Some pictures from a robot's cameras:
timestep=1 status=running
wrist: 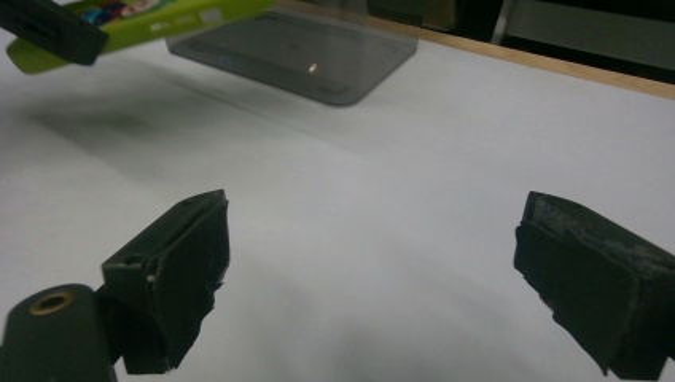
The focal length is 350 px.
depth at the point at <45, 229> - 18.7 centimetres
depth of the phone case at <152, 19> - 19.6 centimetres
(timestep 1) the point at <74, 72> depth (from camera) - 32.3 centimetres
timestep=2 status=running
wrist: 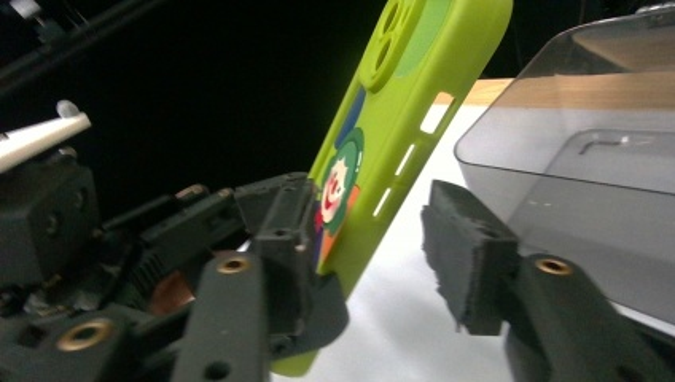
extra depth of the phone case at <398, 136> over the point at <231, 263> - 4.0 centimetres
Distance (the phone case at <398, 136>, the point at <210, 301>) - 7.7 centimetres
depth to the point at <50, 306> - 12.4 centimetres
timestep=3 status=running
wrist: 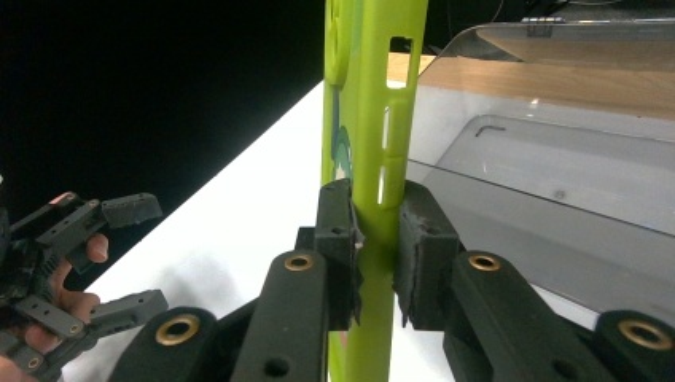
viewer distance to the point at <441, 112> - 32.8 centimetres
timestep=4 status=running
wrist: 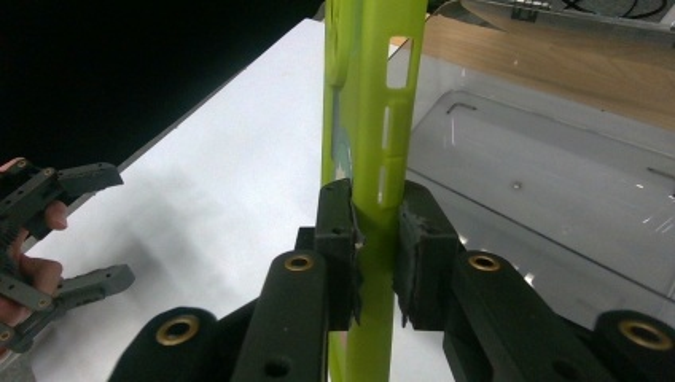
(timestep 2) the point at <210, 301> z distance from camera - 6.0 centimetres
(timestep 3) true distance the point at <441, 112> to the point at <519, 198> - 10.4 centimetres
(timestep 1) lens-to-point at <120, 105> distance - 28.1 centimetres
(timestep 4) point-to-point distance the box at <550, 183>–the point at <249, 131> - 31.5 centimetres
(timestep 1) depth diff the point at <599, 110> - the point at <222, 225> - 20.9 centimetres
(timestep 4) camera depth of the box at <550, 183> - 28.3 centimetres
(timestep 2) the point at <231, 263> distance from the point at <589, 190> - 16.5 centimetres
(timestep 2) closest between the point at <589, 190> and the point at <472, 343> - The point at <589, 190>
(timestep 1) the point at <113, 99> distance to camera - 28.8 centimetres
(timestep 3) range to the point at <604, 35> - 25.8 centimetres
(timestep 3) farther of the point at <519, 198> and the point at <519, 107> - The point at <519, 107>
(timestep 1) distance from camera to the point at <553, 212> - 7.9 centimetres
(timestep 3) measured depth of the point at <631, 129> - 29.5 centimetres
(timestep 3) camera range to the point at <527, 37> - 28.9 centimetres
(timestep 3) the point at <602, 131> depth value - 30.4 centimetres
